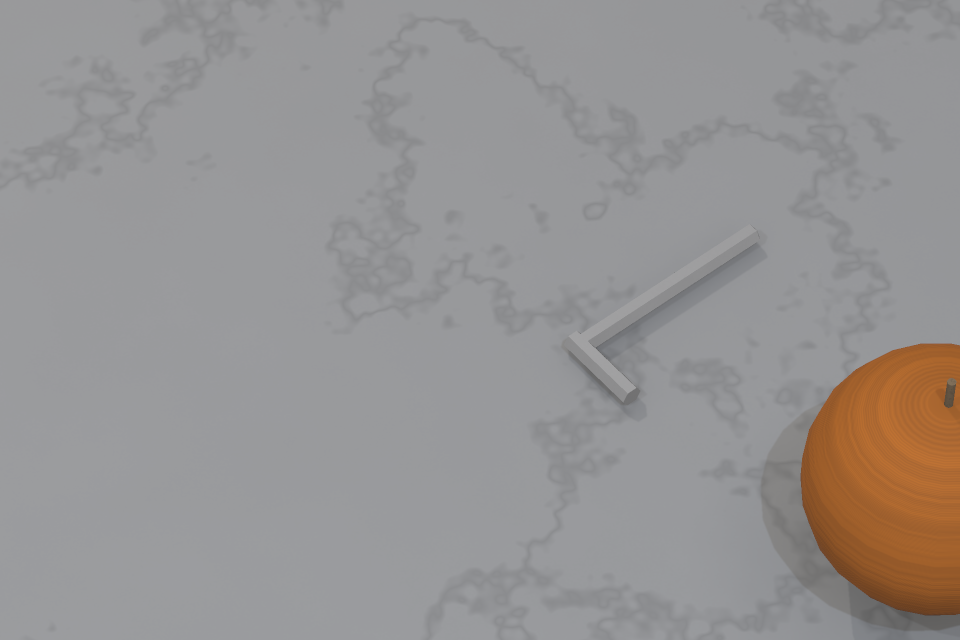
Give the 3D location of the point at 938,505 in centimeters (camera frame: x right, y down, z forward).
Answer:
(12.5, 5.0, 108.1)

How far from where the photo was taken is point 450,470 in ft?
3.822

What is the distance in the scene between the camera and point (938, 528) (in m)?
1.082

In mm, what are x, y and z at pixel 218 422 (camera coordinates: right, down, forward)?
(-77, 30, 1176)

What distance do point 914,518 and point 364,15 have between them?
0.951 feet

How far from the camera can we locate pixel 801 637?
1.129 metres

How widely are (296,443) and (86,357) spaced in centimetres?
7.1

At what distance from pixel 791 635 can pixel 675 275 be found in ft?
0.424

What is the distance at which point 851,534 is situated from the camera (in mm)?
1095

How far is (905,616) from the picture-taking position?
3.716 ft

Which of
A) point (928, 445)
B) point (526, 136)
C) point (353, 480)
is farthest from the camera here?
point (526, 136)

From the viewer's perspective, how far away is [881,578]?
1.098 m

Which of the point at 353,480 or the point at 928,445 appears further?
the point at 353,480

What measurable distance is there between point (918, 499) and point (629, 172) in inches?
7.61

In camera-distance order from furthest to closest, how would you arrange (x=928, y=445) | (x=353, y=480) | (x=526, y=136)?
1. (x=526, y=136)
2. (x=353, y=480)
3. (x=928, y=445)

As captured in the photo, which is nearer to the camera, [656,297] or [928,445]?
[928,445]

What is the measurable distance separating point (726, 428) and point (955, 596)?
106 millimetres

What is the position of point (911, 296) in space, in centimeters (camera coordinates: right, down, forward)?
(13.1, -0.7, 120.4)

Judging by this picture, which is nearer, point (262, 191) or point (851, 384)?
point (851, 384)

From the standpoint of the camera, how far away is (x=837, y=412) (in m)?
1.104

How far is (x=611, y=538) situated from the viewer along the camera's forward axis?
115.0cm

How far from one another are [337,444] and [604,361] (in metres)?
0.083

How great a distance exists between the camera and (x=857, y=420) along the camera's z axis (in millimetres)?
1096
